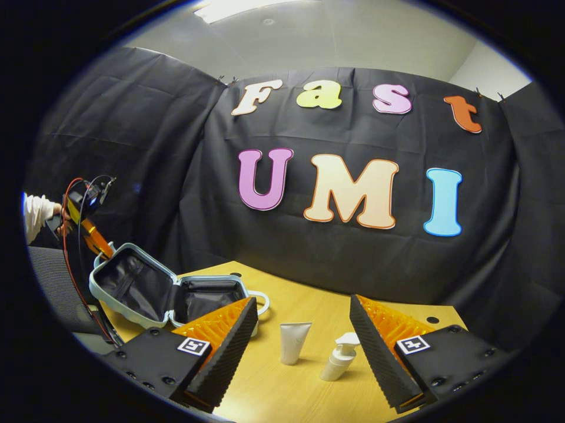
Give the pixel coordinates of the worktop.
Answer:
(306, 375)

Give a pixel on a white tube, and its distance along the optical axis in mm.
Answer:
[293,343], 266 mm

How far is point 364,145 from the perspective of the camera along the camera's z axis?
705 mm

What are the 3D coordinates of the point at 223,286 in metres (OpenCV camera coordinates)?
(-0.218, 0.297, 0.593)

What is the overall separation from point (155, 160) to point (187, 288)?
793mm

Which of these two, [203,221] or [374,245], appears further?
[203,221]

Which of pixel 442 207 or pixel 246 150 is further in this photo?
pixel 246 150

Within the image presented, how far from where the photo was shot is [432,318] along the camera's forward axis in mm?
412

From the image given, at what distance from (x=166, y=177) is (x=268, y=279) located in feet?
2.755

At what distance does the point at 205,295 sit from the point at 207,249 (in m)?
0.465

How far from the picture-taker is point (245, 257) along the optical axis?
2.881 ft

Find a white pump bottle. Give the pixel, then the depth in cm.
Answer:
(340,355), 21.2 cm

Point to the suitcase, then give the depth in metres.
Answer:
(165, 291), 0.488 metres

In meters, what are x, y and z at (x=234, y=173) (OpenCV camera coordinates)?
(-0.239, -0.211, 0.886)

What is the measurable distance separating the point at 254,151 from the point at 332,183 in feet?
1.312

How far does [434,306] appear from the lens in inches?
19.39

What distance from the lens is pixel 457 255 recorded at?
464 millimetres

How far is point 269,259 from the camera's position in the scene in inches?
31.80

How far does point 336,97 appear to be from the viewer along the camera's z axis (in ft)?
2.575

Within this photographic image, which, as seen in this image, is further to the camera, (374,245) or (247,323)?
(374,245)

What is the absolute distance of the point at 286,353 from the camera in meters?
0.270
